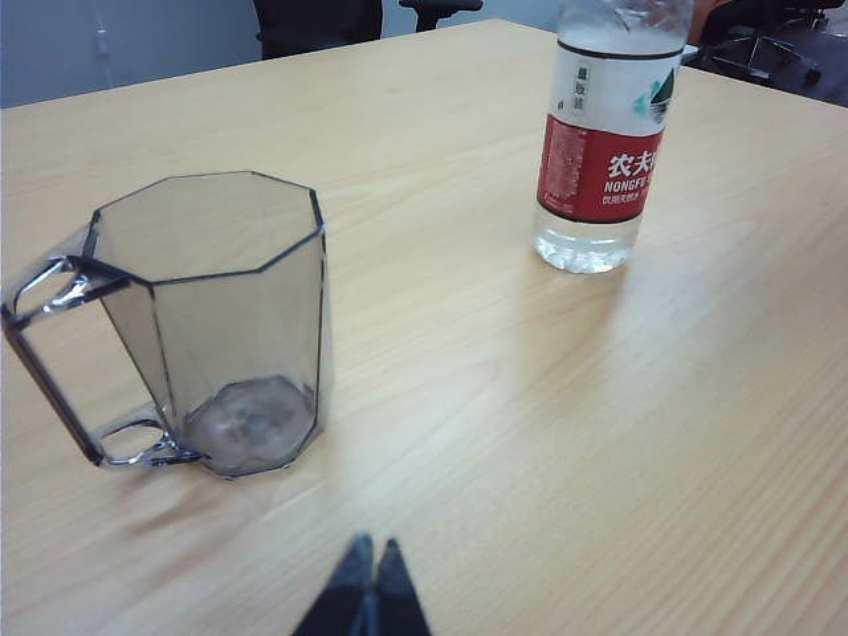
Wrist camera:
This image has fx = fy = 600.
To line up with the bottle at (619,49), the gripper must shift right.
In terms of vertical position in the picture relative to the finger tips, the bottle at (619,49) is further up.
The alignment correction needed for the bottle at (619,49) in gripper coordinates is 9.6 cm to the right and 5.2 cm up.
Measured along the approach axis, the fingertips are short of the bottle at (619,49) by 25.6 cm.
